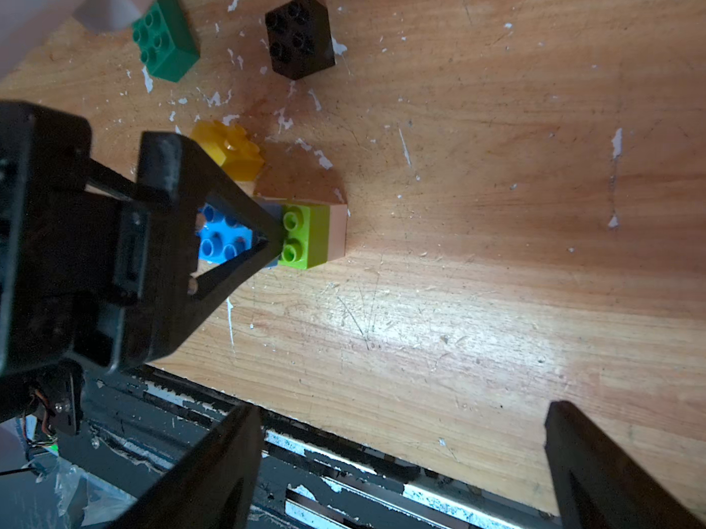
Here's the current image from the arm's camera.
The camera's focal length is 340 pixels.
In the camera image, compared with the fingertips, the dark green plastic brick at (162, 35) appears higher.
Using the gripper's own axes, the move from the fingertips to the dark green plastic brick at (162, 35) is 0.17 meters to the left, 0.09 meters up and 0.20 meters forward.
